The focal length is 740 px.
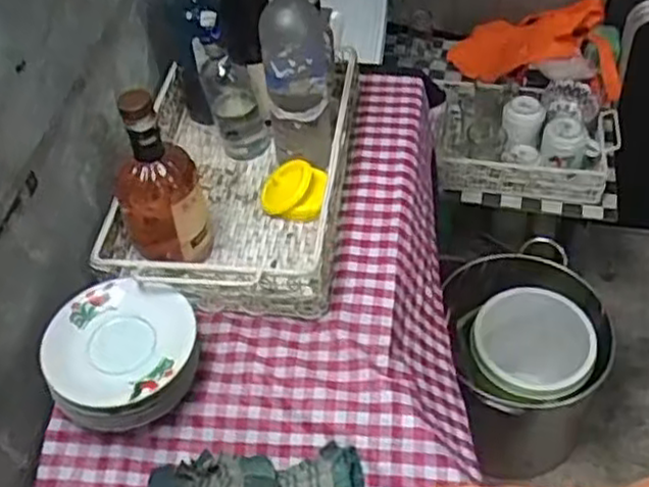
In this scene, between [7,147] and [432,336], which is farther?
[432,336]

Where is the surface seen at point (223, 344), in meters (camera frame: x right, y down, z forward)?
(-0.110, 0.110, 0.829)

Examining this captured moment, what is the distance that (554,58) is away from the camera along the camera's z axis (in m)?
1.57

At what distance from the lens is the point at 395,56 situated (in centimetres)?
163.8

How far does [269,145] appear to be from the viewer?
3.333 ft

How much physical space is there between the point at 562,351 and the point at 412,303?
67.8cm

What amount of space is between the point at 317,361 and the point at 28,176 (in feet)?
1.14

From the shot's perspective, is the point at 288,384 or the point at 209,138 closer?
the point at 288,384

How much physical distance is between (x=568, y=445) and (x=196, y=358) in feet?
3.36

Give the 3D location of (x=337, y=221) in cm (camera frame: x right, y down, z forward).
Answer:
(1.6, -2.8, 92.6)

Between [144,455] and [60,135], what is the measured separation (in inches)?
13.40

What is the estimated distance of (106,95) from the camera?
2.859 feet

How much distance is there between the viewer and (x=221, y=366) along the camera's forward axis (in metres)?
0.81

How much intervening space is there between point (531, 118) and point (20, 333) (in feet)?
3.39

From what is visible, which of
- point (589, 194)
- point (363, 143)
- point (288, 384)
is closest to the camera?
point (288, 384)

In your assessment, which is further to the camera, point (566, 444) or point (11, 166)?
point (566, 444)

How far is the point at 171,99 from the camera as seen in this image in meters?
1.01

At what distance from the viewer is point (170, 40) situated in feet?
3.30

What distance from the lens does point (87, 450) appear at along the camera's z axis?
0.78 metres

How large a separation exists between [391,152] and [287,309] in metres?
0.28

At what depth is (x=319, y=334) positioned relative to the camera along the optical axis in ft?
2.72

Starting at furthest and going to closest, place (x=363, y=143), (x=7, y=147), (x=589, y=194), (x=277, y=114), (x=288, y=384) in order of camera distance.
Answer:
1. (x=589, y=194)
2. (x=363, y=143)
3. (x=277, y=114)
4. (x=288, y=384)
5. (x=7, y=147)

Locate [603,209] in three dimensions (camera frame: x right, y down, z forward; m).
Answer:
(0.543, -0.065, 1.430)
